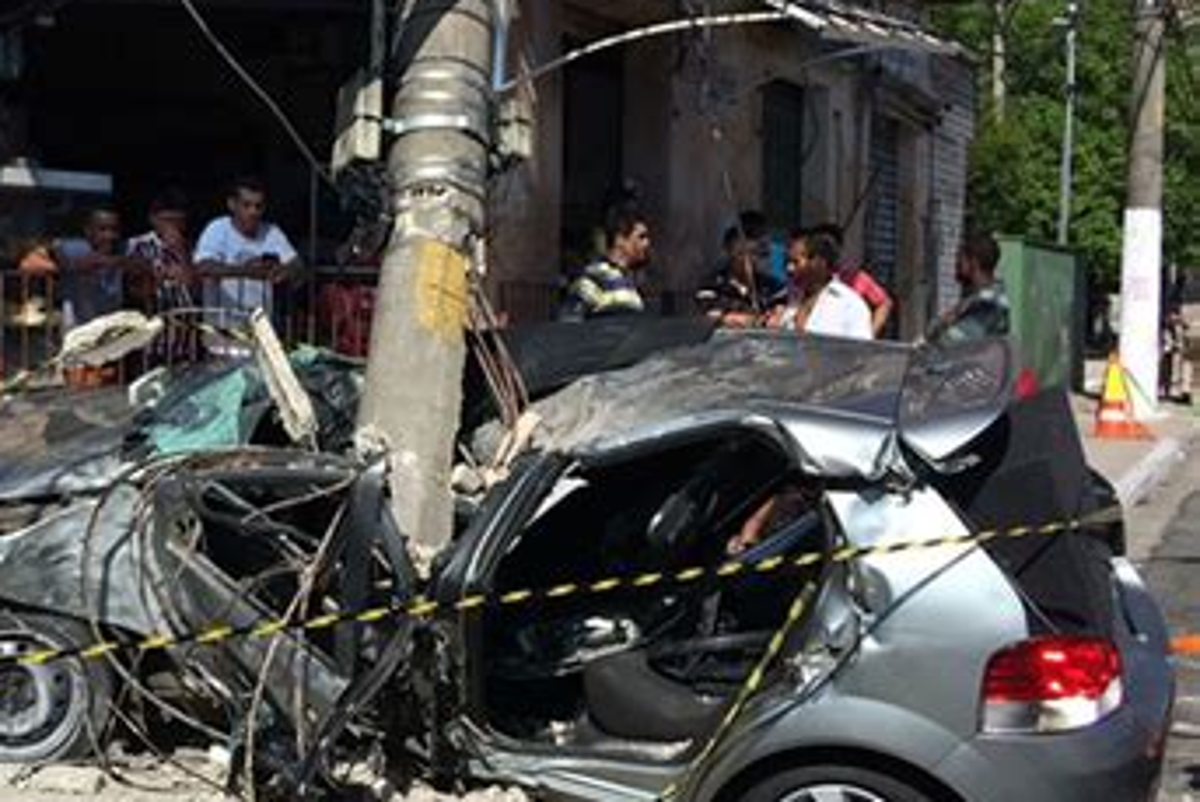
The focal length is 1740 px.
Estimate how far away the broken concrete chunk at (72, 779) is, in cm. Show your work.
Opposite edges: (30, 778), (104, 783)
Physical size ≈ 24.1 cm
Size in pixels = sqrt((104 - 30)^2 + (783 - 778)^2) = 74 px
Distance = focal length * physical size / size in pixels = 1740 * 24.1 / 74 = 566.7 cm
